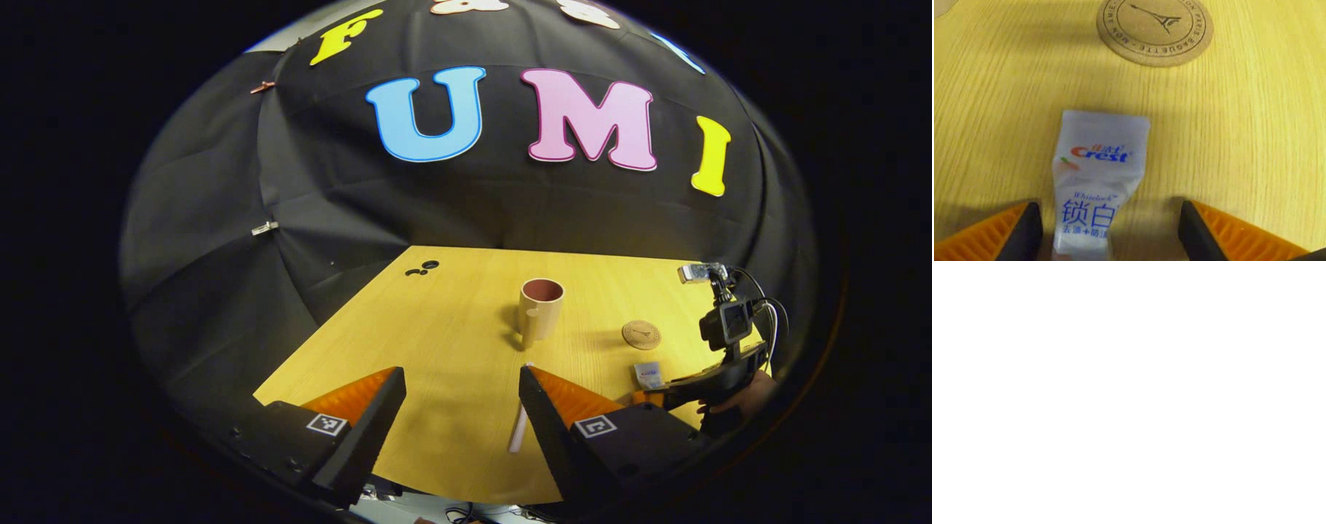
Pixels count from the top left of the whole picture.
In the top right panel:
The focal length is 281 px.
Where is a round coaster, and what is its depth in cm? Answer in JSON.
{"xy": [1155, 24], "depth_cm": 21.3}
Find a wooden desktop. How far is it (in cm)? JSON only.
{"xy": [1298, 118], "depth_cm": 17.2}
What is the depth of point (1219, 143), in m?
0.167
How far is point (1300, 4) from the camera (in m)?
0.235
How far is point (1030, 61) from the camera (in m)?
0.199
